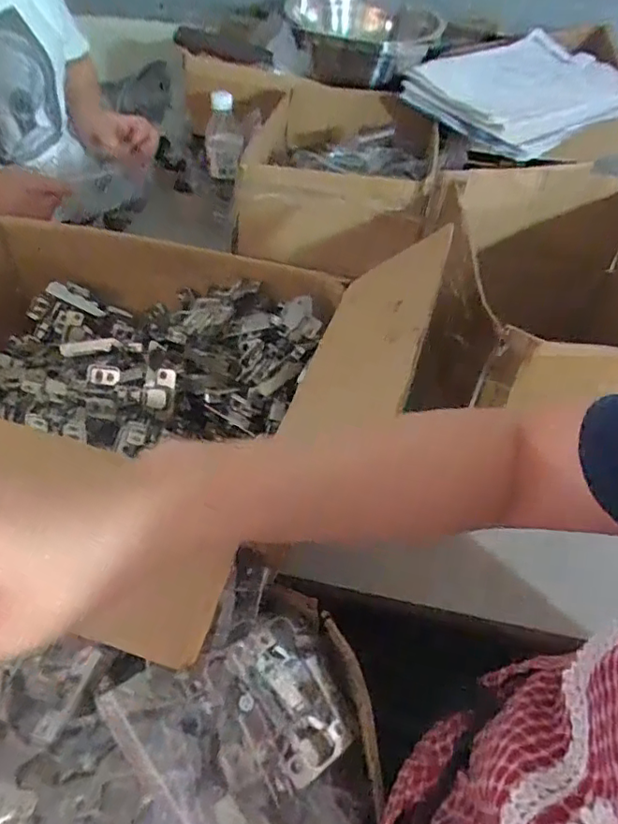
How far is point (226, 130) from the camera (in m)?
0.94
